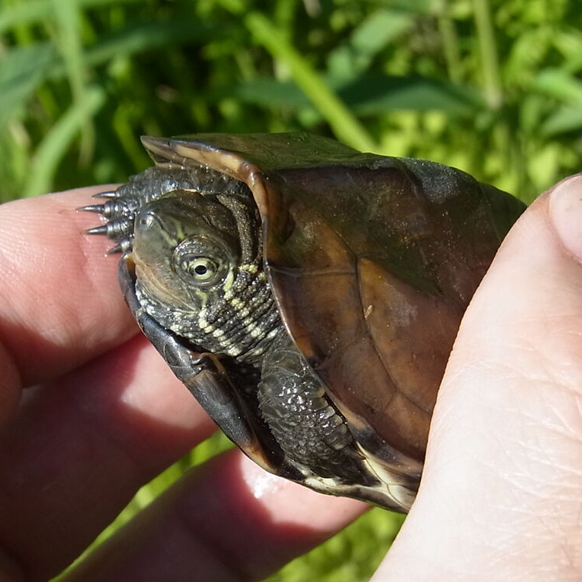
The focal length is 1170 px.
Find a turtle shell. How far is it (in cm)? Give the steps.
Pixel: (350, 284)
Edges: (308, 136), (406, 506)
Size in pixels = sqrt((406 - 308)^2 + (506 - 136)^2) = 383 px
True size ≈ 4.0 cm
Depth = focal length * true size / size in pixels = 1170 * 4.0 / 383 = 12.2 cm
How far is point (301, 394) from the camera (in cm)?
12.5
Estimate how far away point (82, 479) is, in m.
0.150
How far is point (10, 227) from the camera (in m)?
0.143
